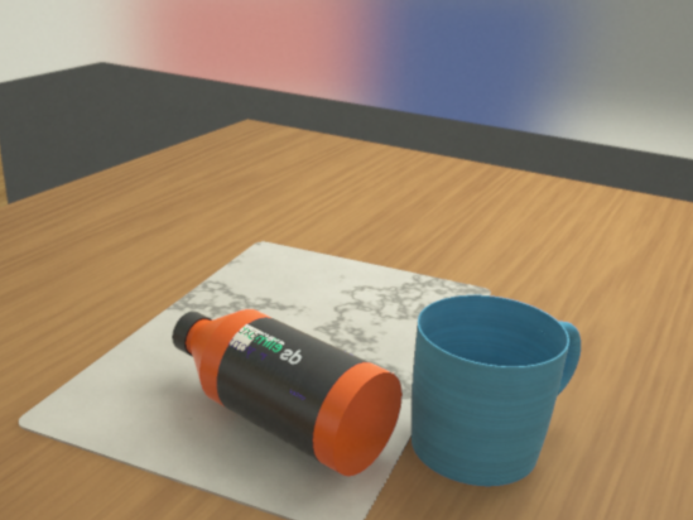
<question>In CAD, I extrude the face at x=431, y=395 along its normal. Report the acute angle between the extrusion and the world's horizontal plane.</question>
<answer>1 degree</answer>
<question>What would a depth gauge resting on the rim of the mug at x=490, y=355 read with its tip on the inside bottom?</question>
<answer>82 mm</answer>
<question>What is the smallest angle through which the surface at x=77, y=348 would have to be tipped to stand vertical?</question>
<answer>90 degrees</answer>
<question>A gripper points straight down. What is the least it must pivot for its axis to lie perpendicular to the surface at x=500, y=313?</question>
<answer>90 degrees</answer>
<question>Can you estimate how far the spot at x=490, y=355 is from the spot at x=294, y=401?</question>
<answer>146 mm</answer>
